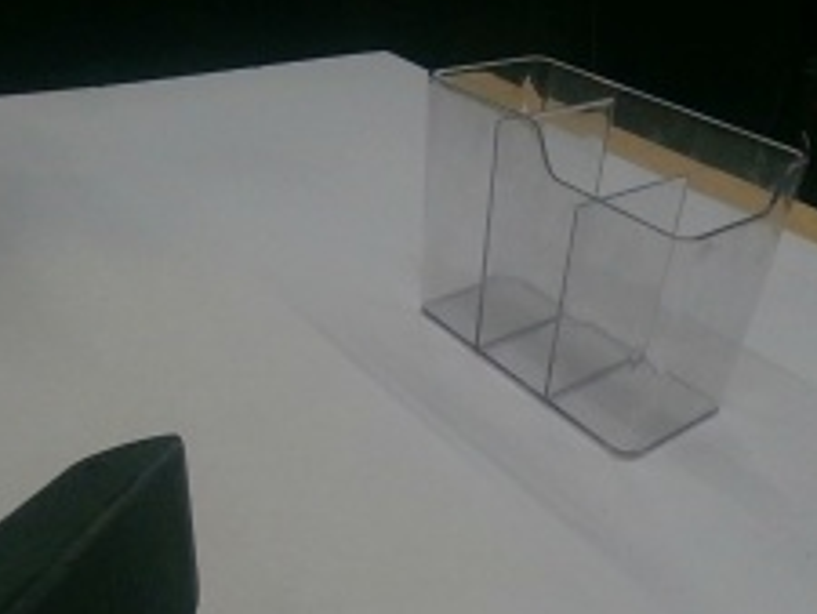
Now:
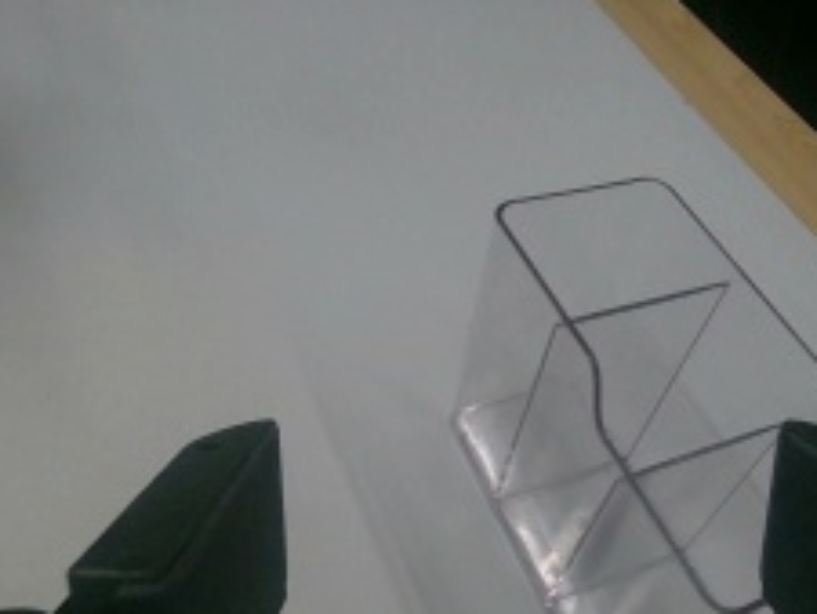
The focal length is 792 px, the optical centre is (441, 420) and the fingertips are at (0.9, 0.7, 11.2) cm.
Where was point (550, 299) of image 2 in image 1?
[489, 107]
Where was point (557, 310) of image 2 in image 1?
[497, 112]
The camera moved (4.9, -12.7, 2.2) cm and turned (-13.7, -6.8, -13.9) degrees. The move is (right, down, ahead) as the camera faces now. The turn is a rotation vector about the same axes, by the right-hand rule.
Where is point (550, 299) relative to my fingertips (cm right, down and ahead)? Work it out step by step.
Match in image 1: (489, 107)
Lens distortion: small
With the camera's turn undone = (489, 107) rotated by (13.7, 6.8, 13.9) degrees = (709, -111)
Shift in y = -111 - 299 = -410 px
Pixels from centre = -111 - 420 = -531 px
Depth = (focal length * move down - pixels from centre * move ahead) / shift = (792 * (-12.7) - (-531) * 2.2) / (-410) = (-10058.4 - (-1168.2)) / (-410) = -8890.2 / (-410) = 21.7 cm
Right of the camera = (x - centre x) * depth / focal length = (550 - 441) * 21.7 / 792 = 3.0 cm
Down from the camera = (y - centre y) * depth / focal length = (299 - 420) * 21.7 / 792 = -3.3 cm
Offset = (right, down, depth) - fingertips = (3.0, -3.3, 21.7) - (0.9, 0.7, 11.2) = (2.1, -4.0, 10.5) cm
Between the fingers? no
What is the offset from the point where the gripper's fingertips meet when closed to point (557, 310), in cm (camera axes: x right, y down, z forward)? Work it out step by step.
Match in image 1: (497, 112)
Lens distortion: small
With the camera's turn undone = (497, 112) rotated by (13.7, 6.8, 13.9) degrees = (716, -102)
Shift in y = -102 - 310 = -412 px
Pixels from centre = -102 - 420 = -522 px
Depth = (focal length * move down - pixels from centre * move ahead) / shift = (792 * (-12.7) - (-522) * 2.2) / (-412) = (-10058.4 - (-1148.4)) / (-412) = -8910 / (-412) = 21.6 cm
Right of the camera = (x - centre x) * depth / focal length = (557 - 441) * 21.6 / 792 = 3.2 cm
Down from the camera = (y - centre y) * depth / focal length = (310 - 420) * 21.6 / 792 = -3.0 cm
Offset = (right, down, depth) - fingertips = (3.2, -3.0, 21.6) - (0.9, 0.7, 11.2) = (2.3, -3.7, 10.4) cm
Between the fingers? no
